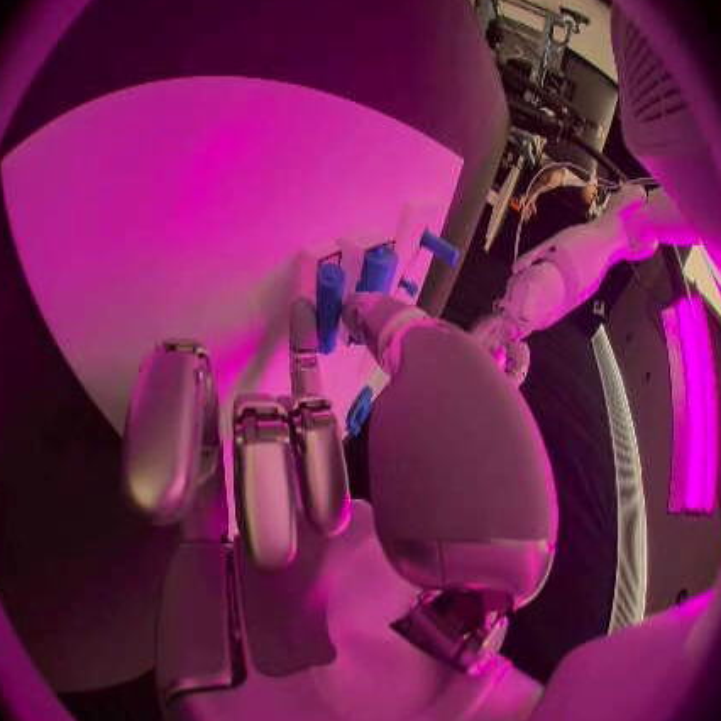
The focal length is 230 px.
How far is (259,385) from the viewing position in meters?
0.139

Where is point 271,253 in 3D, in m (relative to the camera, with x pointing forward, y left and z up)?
(0.102, 0.043, 0.043)

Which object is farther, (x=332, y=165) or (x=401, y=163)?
(x=401, y=163)

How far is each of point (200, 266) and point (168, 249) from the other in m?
0.015

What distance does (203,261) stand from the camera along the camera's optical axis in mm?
75

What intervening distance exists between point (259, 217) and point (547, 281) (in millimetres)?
428

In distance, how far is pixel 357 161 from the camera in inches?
4.64

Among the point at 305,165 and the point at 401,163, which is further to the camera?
the point at 401,163

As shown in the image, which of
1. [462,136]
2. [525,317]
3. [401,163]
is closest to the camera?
[401,163]

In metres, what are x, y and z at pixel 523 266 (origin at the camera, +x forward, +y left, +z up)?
(0.355, -0.307, 0.143)

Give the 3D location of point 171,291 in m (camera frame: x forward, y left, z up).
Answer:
(0.068, 0.072, 0.022)

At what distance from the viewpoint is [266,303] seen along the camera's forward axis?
11.5 centimetres

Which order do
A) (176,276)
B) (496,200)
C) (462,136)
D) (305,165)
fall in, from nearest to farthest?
(176,276), (305,165), (462,136), (496,200)

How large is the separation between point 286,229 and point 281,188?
18 mm

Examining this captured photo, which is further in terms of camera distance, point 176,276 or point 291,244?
point 291,244

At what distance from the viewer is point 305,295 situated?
0.132 metres

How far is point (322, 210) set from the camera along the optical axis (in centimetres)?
11.6

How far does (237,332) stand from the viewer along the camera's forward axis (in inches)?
4.20

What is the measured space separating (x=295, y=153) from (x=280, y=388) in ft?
0.406

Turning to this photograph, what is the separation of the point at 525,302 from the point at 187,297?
42.8cm

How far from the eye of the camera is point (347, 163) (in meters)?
0.113

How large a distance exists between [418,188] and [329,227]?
0.397 feet

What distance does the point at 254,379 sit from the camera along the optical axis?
0.133 metres
